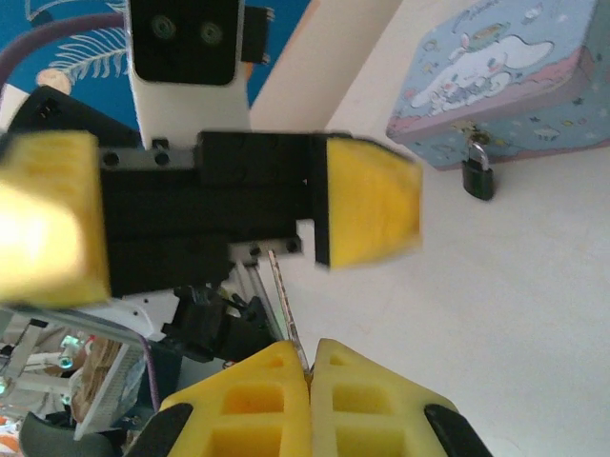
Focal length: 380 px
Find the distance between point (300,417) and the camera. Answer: 0.061 m
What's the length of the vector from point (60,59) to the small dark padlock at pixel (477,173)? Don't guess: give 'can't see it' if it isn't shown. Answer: 0.680 m
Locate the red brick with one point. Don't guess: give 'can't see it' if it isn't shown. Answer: can't see it
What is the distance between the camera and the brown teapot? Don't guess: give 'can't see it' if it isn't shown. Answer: can't see it
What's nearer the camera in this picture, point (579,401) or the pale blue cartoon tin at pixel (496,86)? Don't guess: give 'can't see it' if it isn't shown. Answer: Point (579,401)
